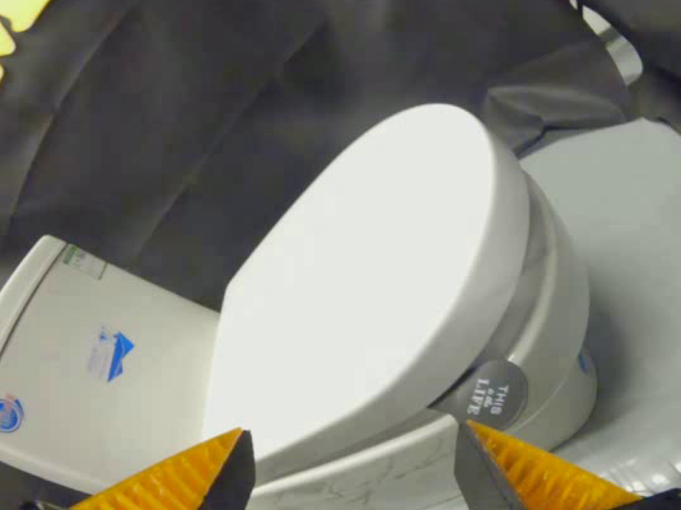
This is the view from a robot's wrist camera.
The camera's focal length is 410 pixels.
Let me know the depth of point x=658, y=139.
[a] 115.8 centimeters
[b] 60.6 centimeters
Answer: b
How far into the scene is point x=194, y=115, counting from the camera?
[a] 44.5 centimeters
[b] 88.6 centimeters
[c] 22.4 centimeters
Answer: b
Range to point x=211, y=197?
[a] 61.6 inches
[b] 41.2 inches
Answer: b
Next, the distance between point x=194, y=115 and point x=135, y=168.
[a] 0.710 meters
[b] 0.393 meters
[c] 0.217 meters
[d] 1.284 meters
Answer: c
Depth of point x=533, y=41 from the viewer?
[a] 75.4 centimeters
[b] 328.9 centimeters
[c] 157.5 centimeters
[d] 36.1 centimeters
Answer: a
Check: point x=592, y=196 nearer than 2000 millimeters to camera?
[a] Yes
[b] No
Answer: a
